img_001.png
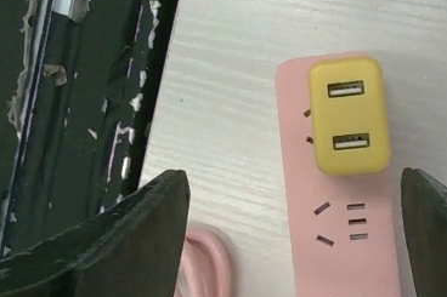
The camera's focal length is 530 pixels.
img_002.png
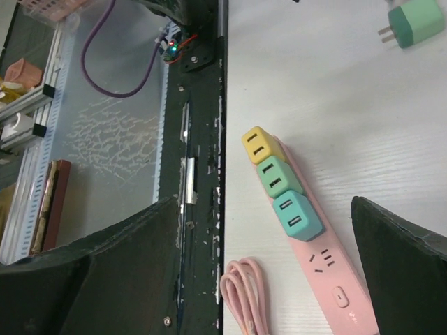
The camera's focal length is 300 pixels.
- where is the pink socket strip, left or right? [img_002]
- right
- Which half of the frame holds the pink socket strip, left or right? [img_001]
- right
